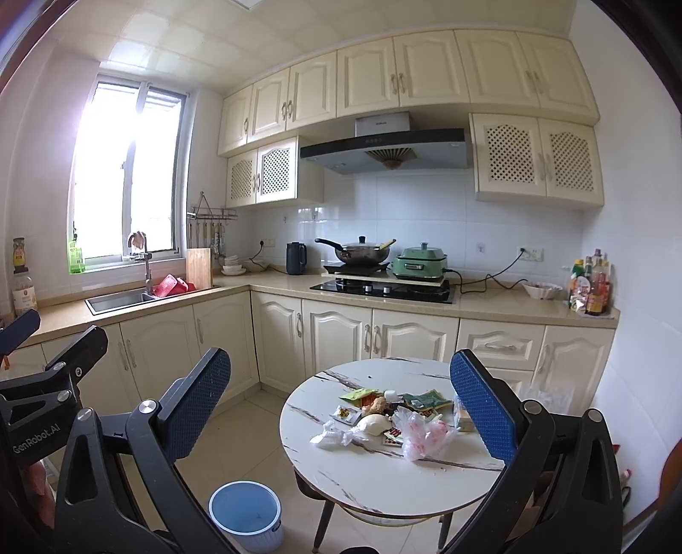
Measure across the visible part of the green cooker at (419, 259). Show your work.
Physical size ≈ 15.5 cm
Opposite edges: (419, 246), (419, 279)
Apparent size = 279 − 246 = 33 px
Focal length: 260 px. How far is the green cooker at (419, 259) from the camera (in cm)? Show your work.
Distance from the camera = focal length × physical size / apparent size = 260 × 15.5 / 33 = 122.1 cm
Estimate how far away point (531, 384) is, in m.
0.86
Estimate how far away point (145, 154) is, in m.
1.42
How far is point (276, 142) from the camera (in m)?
1.70
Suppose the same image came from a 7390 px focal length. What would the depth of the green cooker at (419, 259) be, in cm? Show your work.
Distance from the camera = focal length × physical size / apparent size = 7390 × 15.5 / 33 = 3471.1 cm
